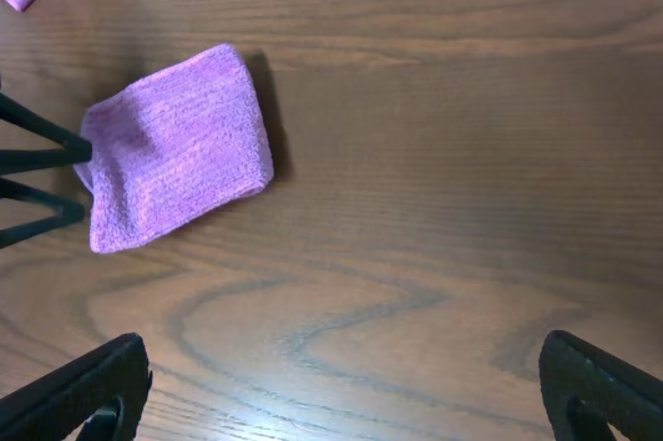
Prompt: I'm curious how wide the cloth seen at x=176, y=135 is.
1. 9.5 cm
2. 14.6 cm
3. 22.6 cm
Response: 2

